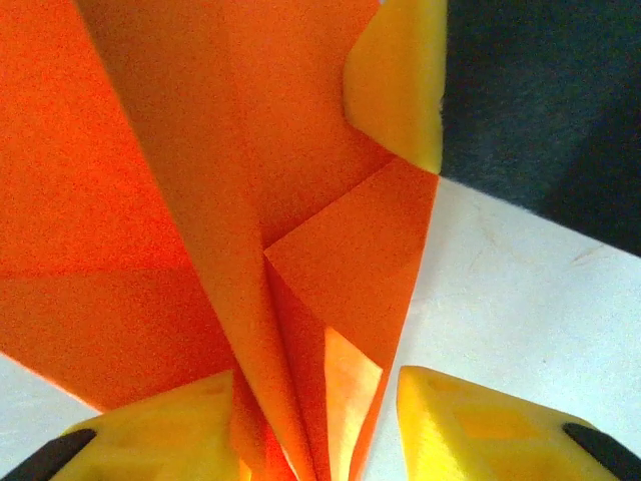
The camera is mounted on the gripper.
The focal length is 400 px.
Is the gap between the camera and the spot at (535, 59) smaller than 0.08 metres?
Yes
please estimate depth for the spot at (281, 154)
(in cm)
~10 centimetres
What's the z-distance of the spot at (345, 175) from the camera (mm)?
~102 millimetres
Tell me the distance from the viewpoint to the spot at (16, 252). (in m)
~0.09 metres
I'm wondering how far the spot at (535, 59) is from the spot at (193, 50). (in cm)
~6 centimetres
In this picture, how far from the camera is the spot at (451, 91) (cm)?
~6 centimetres
